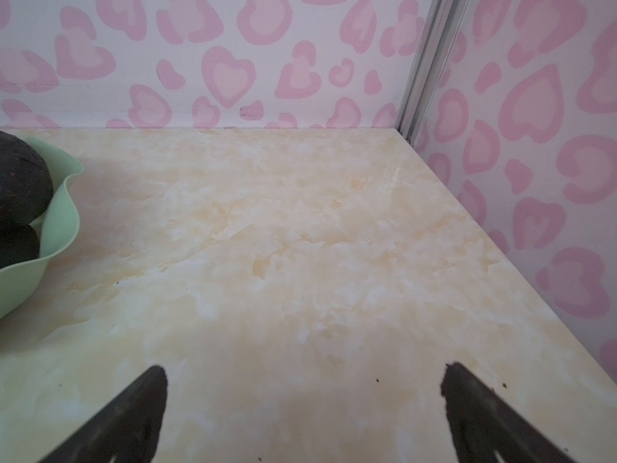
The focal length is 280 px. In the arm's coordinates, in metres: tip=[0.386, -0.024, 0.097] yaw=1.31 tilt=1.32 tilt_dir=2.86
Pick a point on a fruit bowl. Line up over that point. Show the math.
Fruit bowl: pixel (10, 285)
Spot straight below the gripper: (288, 448)
Offset right in the picture ≈ -0.151 m
Offset up in the picture ≈ 0.054 m
Picture right, in the arm's axes = (cos(yaw), sin(yaw)) = (cos(1.31), sin(1.31)) = (0.258, 0.966)
Picture up, in the arm's axes = (-sin(yaw), cos(yaw)) = (-0.966, 0.258)
Move = offset right × picture right + offset up × picture up = -0.151 × (0.258, 0.966) + 0.054 × (-0.966, 0.258) = (-0.091, -0.132) m
New position = tip + move = (0.386, -0.024) + (-0.091, -0.132) = (0.295, -0.156) m
Length of the move = √((-0.091)² + (-0.132)²) = 0.160 m
Lined up already (within 0.02 m)? 0.160 ≥ 0.02, so no
